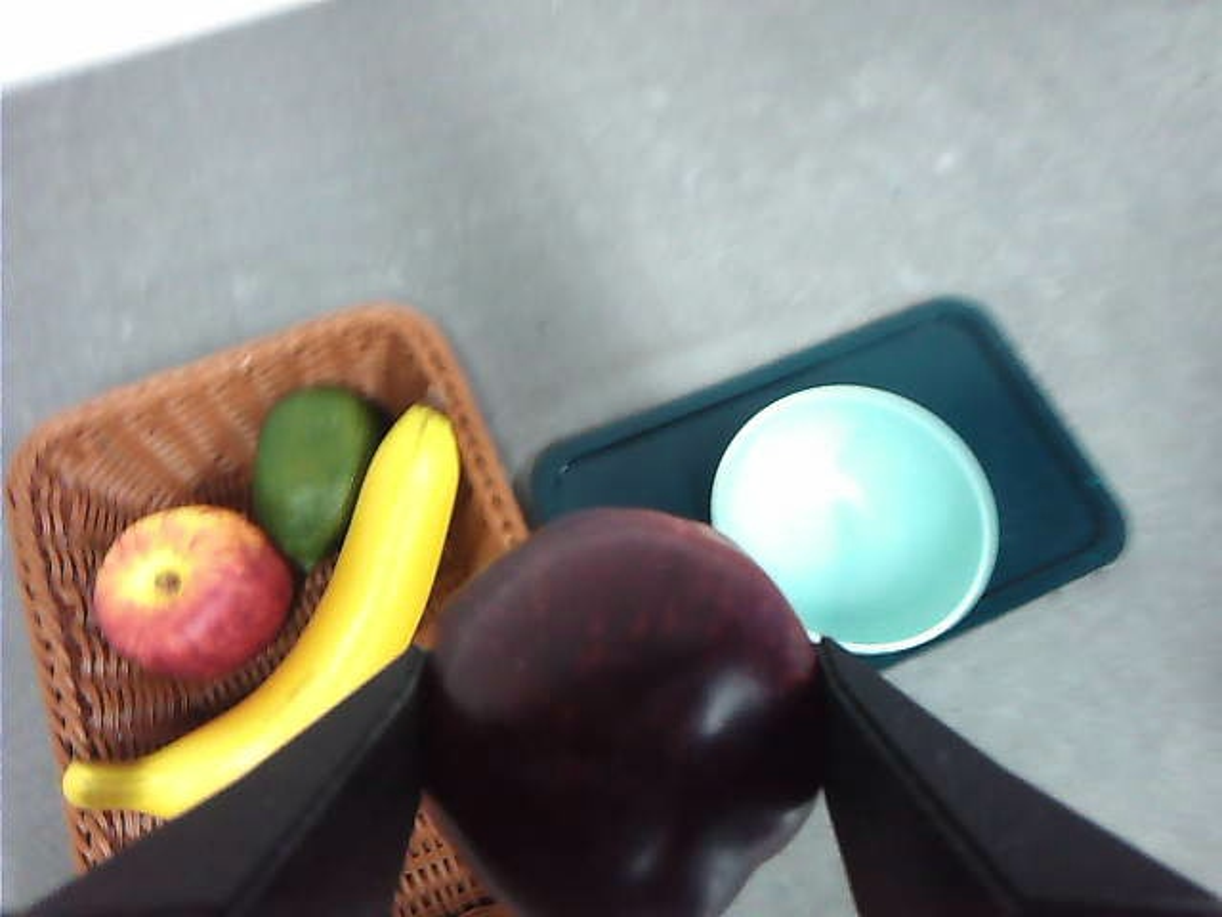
To bring the camera into contact with one of the red apple or the dark maroon plum, which needs less travel?

The dark maroon plum

In a depth map where nearer surfaces are rendered brighter, which of the dark maroon plum or the green avocado would appear darker?

The green avocado

To find the dark tray near x=1032, y=449 in a copy of this photo flipped top-to-bottom, should you look on the left or right?

Right

In this frame rotated by 180 degrees, is the dark maroon plum to the left or right of the red apple?

Left

If your gaze crosses the photo side to side and lands on the green avocado earlier than the dark maroon plum, which edge is it heading toward, left or right?

Right

